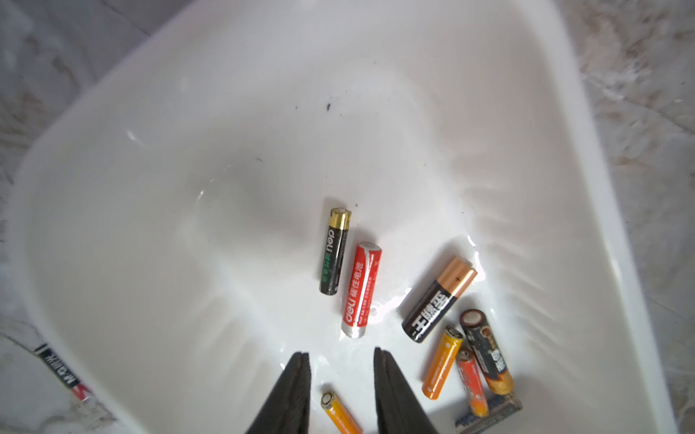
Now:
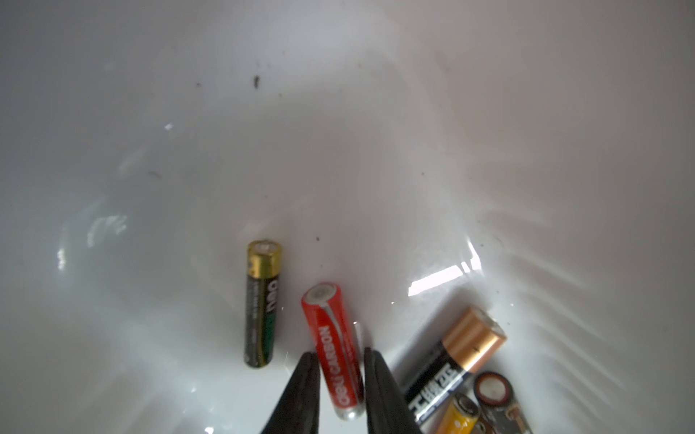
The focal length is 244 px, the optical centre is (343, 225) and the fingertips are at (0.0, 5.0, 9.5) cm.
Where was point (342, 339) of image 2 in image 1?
[368, 273]
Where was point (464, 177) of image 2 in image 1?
[450, 168]
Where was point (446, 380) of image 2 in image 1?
[438, 302]
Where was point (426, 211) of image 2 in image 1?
[427, 188]
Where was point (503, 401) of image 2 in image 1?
[479, 323]
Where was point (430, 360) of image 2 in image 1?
[429, 292]
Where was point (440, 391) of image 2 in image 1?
[435, 311]
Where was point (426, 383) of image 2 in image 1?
[424, 307]
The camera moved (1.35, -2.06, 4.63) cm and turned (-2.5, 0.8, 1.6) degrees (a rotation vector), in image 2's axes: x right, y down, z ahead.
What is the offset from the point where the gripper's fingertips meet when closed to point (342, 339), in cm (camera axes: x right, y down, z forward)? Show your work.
Match in image 1: (368, 273)
Lens distortion: small
Corrected for the turn = (368, 273) rotated by (2.5, -0.8, -1.6) degrees = (366, 261)
Shift in y = 261 − 339 = -78 px
Pixels from centre = 261 − 225 = 36 px
Depth = (focal length × move down − pixels from centre × move ahead) ÷ shift = (244 × (-2.06) − 36 × 4.63) ÷ (-78) = (-502.64 − 166.68) ÷ (-78) = -669.32 ÷ (-78) = 8.6 cm
Right of the camera ≈ 0.0 cm
Down from the camera ≈ 3.7 cm
Offset = (right, down, depth) − fingertips = (0.0, 3.7, 8.6) − (0.0, 5.0, 9.5) = (0.0, -1.3, -0.9) cm
Between the fingers? maybe
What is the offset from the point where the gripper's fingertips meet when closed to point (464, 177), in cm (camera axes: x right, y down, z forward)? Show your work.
Match in image 1: (450, 168)
Lens distortion: small, but non-square pixels can throw off triangulation
Depth ≈ 7.5 cm
Right of the camera = (x − centre x) × depth ÷ focal length = (464 − 343) × 7.5 ÷ 244 = 3.7 cm
Down from the camera = (y − centre y) × depth ÷ focal length = (177 − 225) × 7.5 ÷ 244 = -1.5 cm
Offset = (right, down, depth) − fingertips = (3.7, -1.5, 7.5) − (0.0, 5.0, 9.5) = (3.7, -6.5, -2.0) cm
Between the fingers? no
